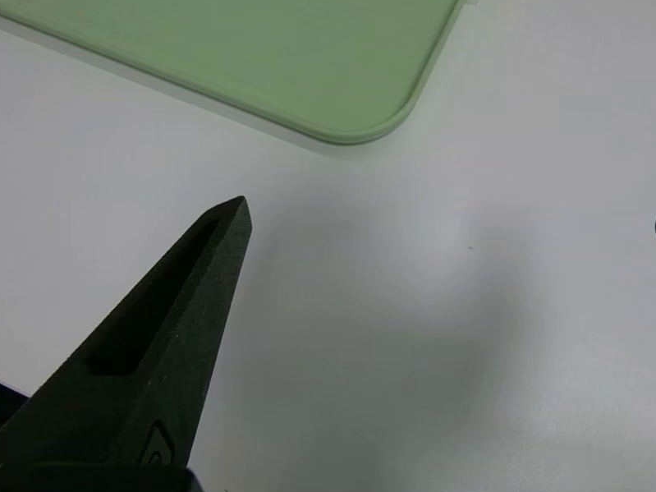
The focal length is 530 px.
[INFO] the tray at 245,28 distance to camera: 27.0 centimeters.
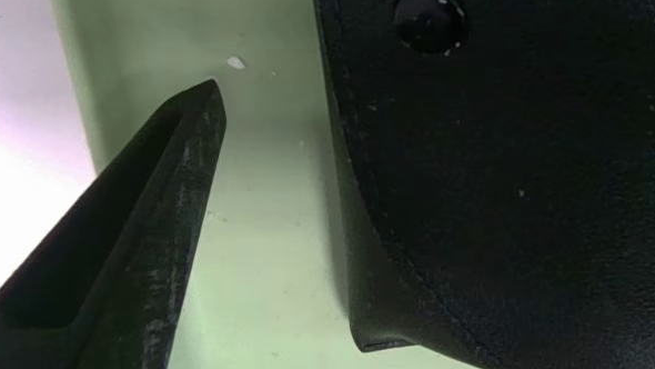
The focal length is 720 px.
[INFO] the black leather case at 543,63 distance to camera: 9.1 centimeters.
